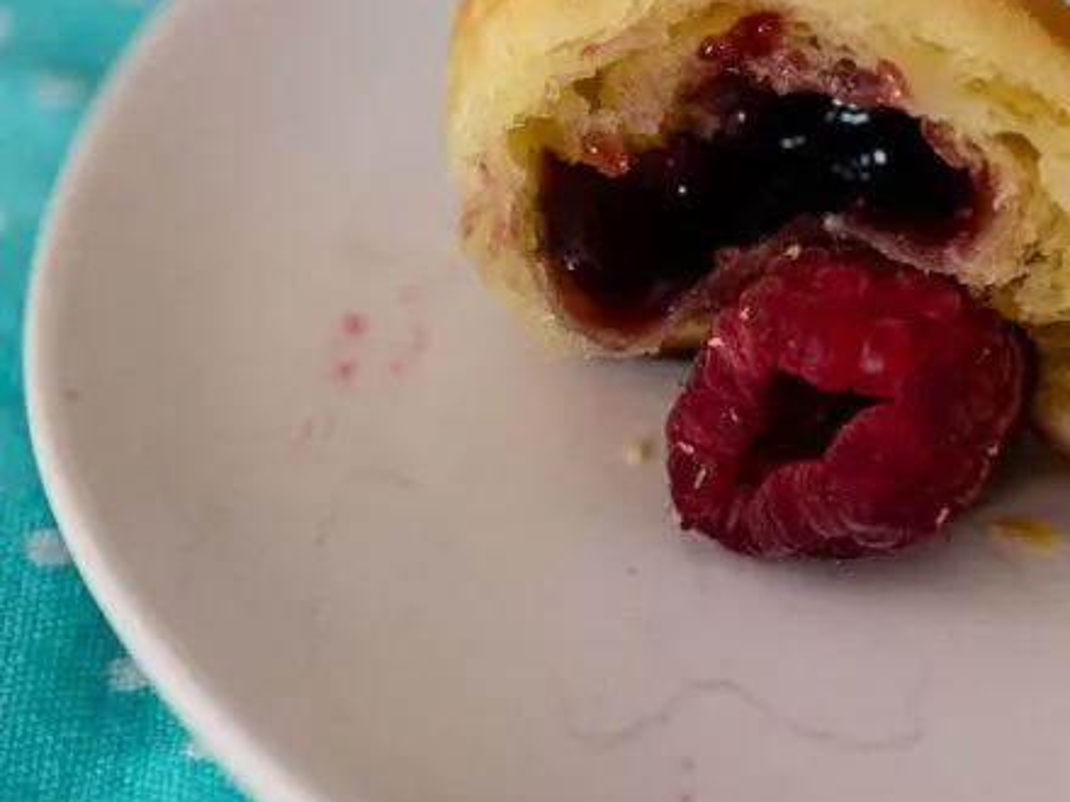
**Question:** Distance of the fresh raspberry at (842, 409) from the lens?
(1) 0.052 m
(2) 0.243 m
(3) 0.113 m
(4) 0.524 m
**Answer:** (2) 0.243 m

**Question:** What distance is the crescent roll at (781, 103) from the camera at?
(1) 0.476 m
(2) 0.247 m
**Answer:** (2) 0.247 m

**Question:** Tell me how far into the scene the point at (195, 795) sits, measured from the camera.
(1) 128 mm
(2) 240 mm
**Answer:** (2) 240 mm

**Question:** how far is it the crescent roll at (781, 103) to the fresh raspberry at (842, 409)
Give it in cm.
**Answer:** 1.9 cm

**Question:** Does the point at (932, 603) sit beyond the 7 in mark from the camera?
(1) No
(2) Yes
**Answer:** (2) Yes

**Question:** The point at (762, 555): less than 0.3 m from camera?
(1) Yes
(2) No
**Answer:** (1) Yes

